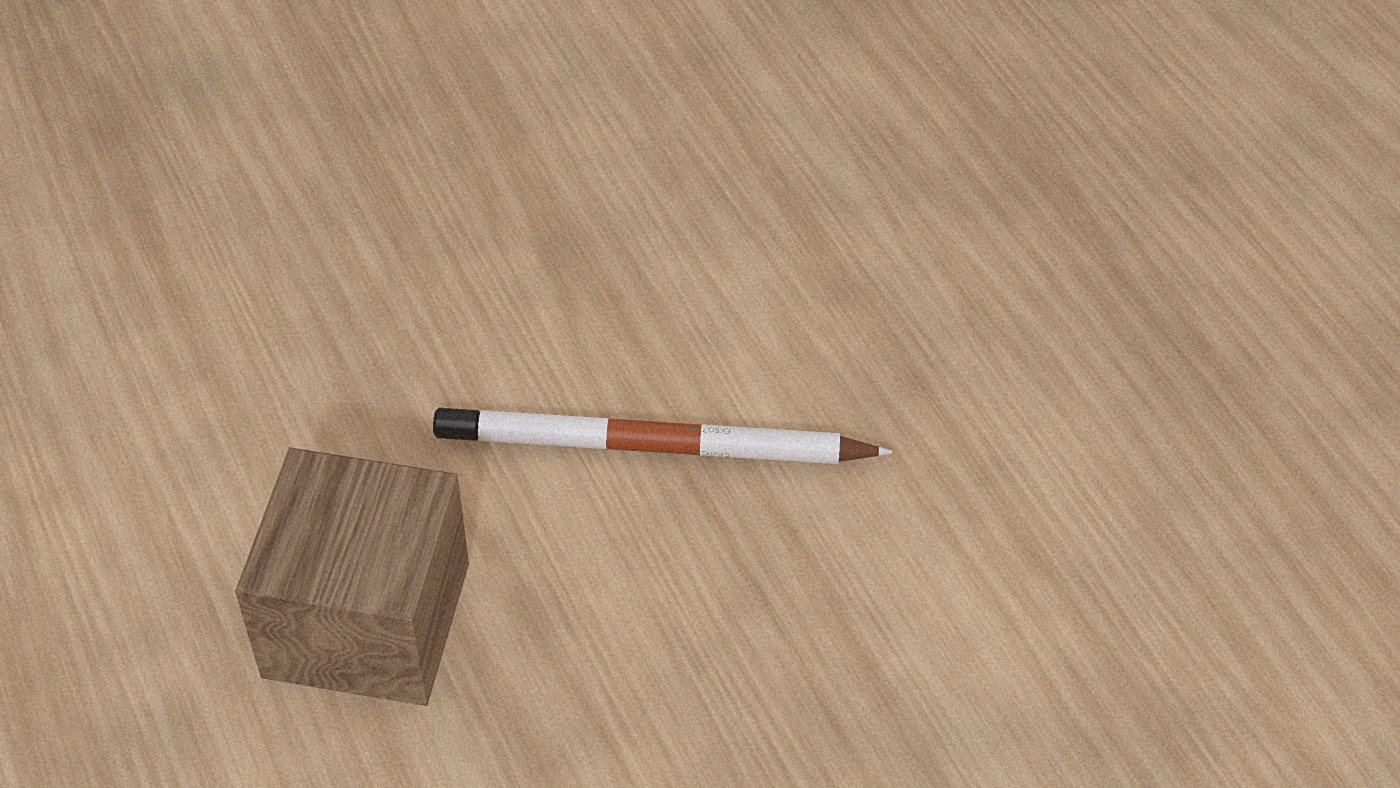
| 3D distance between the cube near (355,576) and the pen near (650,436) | 11.9 cm |
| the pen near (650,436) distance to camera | 65.2 cm |
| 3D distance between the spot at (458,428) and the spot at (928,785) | 18.4 cm |
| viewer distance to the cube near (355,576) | 57.0 cm |
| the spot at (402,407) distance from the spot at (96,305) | 11.3 cm |
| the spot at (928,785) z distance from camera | 58.9 cm |
